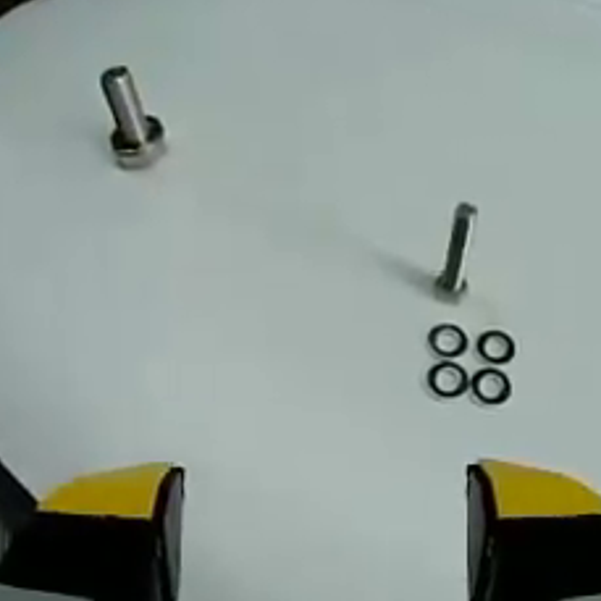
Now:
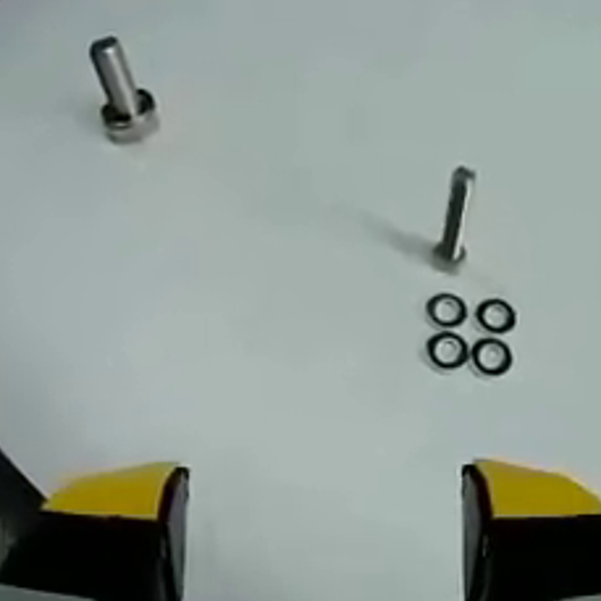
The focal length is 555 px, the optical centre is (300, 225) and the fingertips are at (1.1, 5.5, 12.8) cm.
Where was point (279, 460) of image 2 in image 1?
[279, 481]
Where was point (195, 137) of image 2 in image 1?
[202, 164]
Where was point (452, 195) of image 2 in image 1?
[455, 229]
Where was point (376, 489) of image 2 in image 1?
[375, 511]
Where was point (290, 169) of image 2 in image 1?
[295, 199]
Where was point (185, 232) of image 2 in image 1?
[190, 258]
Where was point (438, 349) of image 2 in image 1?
[438, 378]
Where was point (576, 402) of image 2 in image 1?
[572, 429]
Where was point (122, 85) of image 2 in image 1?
[131, 113]
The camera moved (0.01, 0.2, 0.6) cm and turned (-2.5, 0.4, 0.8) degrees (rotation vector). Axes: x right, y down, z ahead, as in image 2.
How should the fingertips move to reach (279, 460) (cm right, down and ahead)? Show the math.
Match in image 1: (279, 481)
Lens distortion: too large to triangulate
Depth ≈ 21.5 cm
Right of the camera ≈ -0.9 cm
Down from the camera ≈ 9.7 cm
From the fingertips = (right, down, depth) − fingertips = (-0.9, 9.7, 21.5) − (1.1, 5.5, 12.8) = (-2.0, 4.2, 8.7) cm
Would closing now pinch that exact spot? no
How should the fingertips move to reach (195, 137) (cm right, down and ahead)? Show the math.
Match in image 1: (202, 164)
Lens distortion: small
Without the rotation = (202, 164) rotated by (2.5, -0.4, -0.8) degrees = (196, 141)
Disparity in y = 141 − 137 = 4 px, too small to triangulate
Depth ≈ 34.1 cm
Right of the camera ≈ -6.6 cm
Down from the camera ≈ -5.5 cm
From the fingertips = (right, down, depth) − fingertips = (-6.6, -5.5, 34.1) − (1.1, 5.5, 12.8) = (-7.7, -11.0, 21.3) cm
Would closing now pinch that exact spot? no
